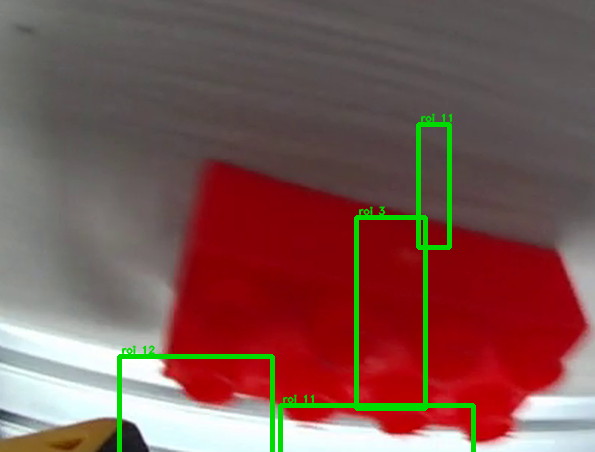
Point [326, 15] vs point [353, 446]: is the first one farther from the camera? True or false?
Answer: false
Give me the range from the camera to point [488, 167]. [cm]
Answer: 9.2 cm
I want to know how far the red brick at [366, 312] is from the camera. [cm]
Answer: 8.4 cm
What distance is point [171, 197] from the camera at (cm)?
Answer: 9.6 cm
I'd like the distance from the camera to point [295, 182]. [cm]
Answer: 9.4 cm
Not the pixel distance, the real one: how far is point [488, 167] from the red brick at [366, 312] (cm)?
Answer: 2.9 cm
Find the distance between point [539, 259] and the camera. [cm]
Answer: 10.0 cm
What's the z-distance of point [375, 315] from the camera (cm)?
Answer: 8.5 cm
